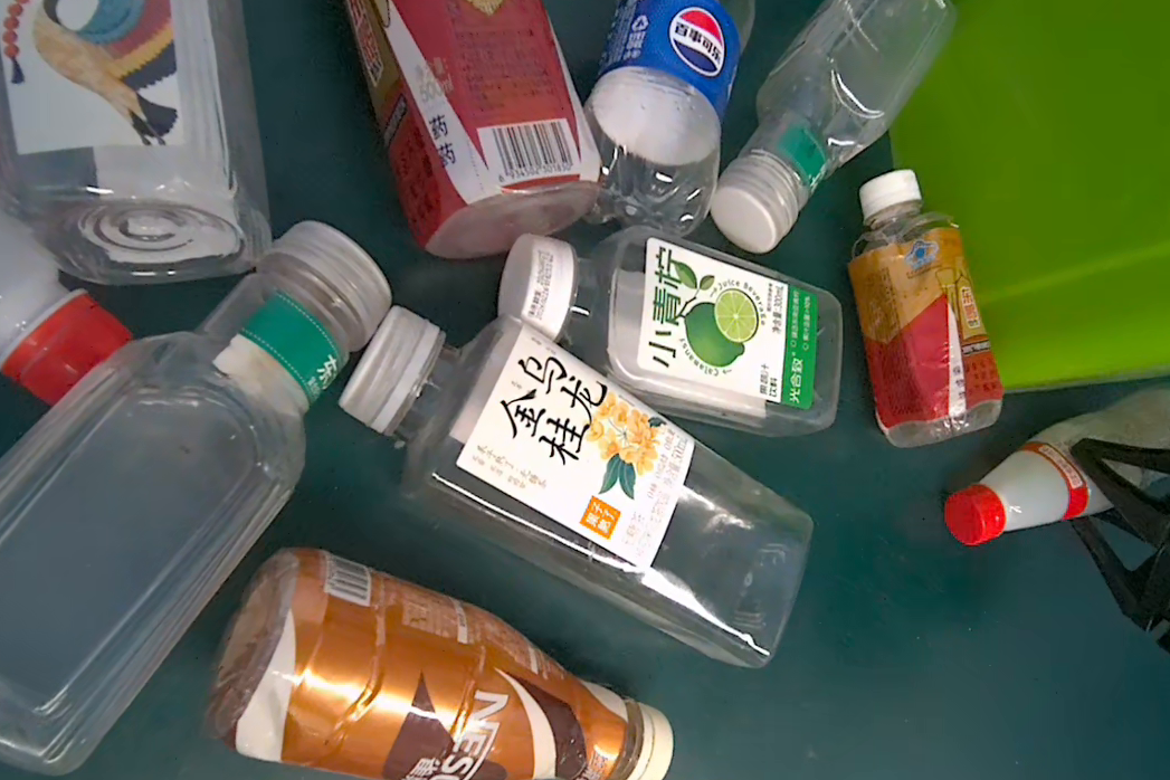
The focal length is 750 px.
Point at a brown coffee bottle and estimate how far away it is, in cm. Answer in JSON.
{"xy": [422, 685], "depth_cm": 22.5}
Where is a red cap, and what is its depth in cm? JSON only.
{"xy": [975, 514], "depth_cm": 41.2}
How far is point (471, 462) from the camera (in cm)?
25.0
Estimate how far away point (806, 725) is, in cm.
37.6
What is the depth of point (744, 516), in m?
0.309
